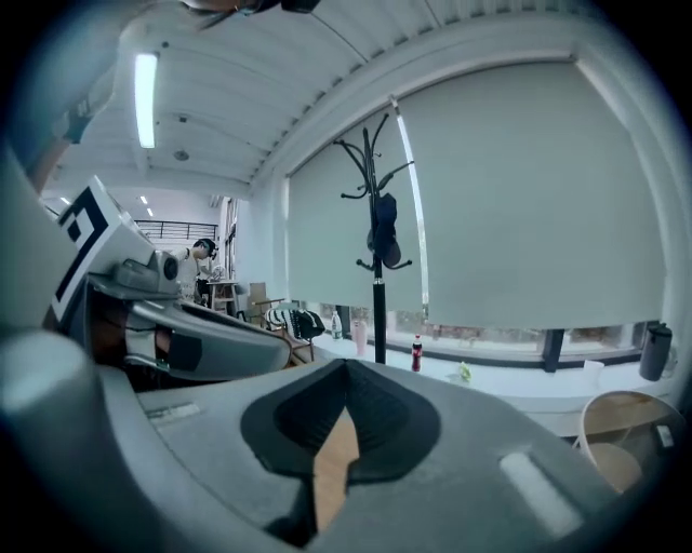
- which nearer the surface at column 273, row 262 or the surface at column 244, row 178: surface at column 273, row 262
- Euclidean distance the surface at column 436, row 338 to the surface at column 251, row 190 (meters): 3.64
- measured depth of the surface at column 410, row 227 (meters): 1.11
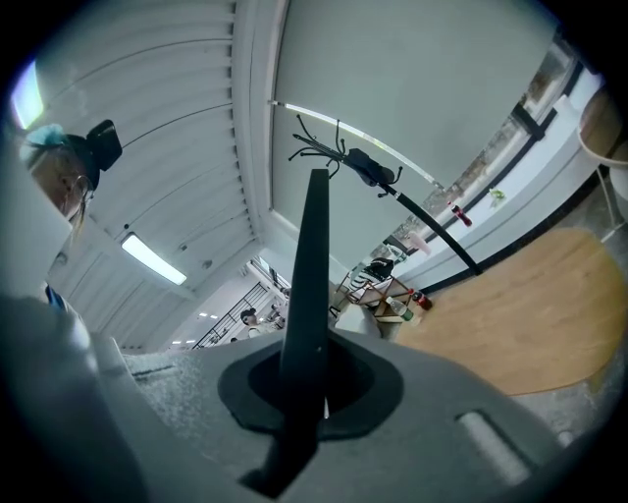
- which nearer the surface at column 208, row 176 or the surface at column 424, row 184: surface at column 424, row 184
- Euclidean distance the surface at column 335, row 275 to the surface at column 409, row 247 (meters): 1.31
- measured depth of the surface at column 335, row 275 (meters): 2.55
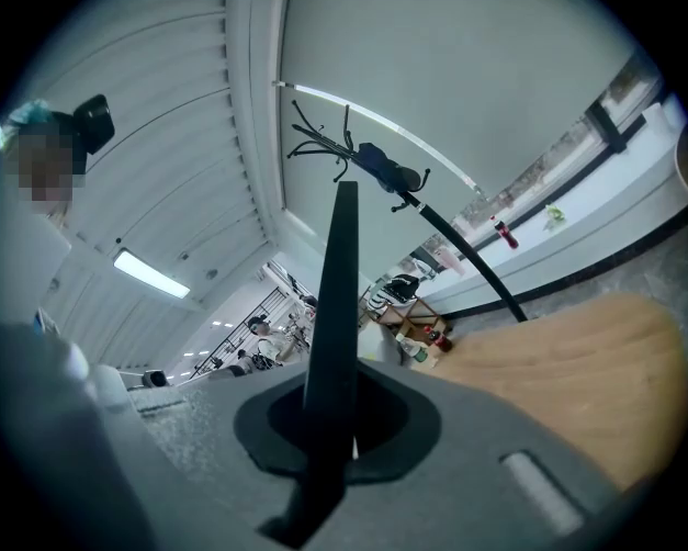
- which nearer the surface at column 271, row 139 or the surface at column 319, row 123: surface at column 319, row 123
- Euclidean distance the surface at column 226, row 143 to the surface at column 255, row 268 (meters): 2.31
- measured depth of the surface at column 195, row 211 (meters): 1.53
